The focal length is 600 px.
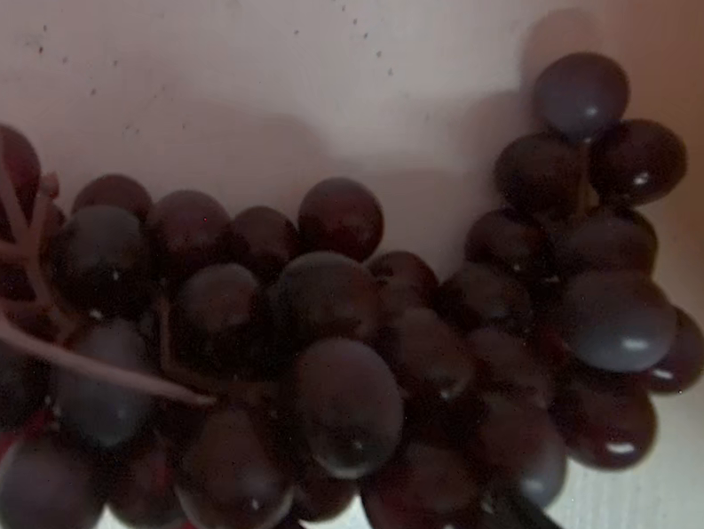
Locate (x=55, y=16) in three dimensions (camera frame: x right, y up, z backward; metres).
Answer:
(-0.063, 0.050, -0.113)

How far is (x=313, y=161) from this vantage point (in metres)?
0.141

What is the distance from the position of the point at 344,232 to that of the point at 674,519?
135mm

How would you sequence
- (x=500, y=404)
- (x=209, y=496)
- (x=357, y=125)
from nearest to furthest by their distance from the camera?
1. (x=209, y=496)
2. (x=500, y=404)
3. (x=357, y=125)

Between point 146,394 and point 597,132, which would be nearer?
point 146,394

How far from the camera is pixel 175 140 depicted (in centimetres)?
12.8

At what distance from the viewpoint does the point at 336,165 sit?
0.144m

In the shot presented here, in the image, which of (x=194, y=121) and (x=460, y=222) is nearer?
(x=194, y=121)

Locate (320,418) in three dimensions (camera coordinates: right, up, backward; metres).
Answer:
(-0.006, -0.021, -0.096)

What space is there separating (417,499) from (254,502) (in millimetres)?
29

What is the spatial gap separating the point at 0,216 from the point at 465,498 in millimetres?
89

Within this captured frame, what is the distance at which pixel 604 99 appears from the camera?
0.147 m

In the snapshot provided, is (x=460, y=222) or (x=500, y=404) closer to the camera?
(x=500, y=404)

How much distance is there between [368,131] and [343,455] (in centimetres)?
7.4

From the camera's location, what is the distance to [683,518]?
20.6 cm

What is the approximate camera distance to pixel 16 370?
89 mm

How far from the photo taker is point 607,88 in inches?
5.80

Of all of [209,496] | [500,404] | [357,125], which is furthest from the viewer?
[357,125]

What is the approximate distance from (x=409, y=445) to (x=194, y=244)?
0.161ft

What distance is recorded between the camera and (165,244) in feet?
0.347

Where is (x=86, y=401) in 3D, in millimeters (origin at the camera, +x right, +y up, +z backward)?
(-42, -21, -89)

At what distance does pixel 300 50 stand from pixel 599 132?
67mm

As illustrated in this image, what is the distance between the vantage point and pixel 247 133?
0.134 metres
